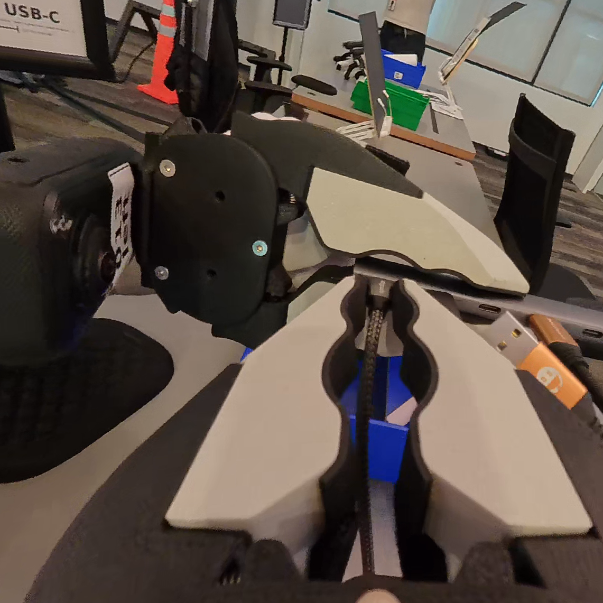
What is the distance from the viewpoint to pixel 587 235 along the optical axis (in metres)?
3.27

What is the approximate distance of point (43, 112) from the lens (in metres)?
2.90

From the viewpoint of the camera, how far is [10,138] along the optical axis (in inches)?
26.17

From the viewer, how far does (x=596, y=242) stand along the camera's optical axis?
315.2 centimetres

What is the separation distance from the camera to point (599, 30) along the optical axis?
12.833ft

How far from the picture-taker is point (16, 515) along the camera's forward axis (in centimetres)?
35.5

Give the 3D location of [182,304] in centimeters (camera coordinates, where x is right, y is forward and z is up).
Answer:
(-4.5, 18.5, -0.3)

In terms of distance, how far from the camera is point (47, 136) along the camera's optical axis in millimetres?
2664

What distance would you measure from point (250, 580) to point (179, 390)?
0.43 m

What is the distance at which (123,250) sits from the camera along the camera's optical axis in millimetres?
162

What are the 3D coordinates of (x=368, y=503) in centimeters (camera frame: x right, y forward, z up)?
(1.9, 10.9, -5.4)

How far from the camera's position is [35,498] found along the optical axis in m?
0.37

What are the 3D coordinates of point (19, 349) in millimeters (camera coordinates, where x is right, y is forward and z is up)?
(-59, 105, -11)
